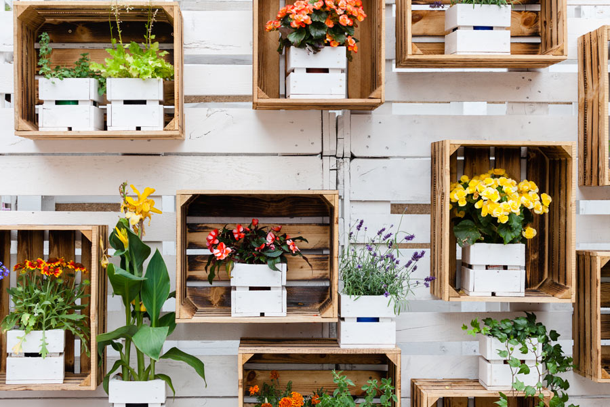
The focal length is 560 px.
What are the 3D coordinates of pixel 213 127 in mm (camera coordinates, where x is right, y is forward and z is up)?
(-378, 2311, 311)

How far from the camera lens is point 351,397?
225cm

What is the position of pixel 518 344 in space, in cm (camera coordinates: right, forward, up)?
(80, 212, -53)

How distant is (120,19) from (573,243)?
1974 mm

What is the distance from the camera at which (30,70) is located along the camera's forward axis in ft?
7.26

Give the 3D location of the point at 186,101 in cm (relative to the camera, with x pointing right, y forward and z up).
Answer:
(-49, 234, 43)

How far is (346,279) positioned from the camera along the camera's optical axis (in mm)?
2123

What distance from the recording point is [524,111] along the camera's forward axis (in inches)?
93.0

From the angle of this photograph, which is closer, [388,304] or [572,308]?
[388,304]

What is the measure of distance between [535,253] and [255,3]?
1.51 metres

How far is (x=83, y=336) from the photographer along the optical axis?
2.15 meters

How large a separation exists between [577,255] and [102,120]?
6.51 feet

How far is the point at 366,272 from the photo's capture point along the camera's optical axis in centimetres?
214

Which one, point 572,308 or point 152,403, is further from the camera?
point 572,308

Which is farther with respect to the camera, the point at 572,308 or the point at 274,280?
the point at 572,308

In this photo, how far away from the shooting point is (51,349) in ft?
6.72

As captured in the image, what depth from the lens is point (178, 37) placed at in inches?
84.0

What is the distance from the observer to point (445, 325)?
2363 millimetres

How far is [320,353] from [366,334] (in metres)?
0.26

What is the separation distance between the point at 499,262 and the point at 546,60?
2.62 ft

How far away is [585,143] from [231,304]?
1572 mm
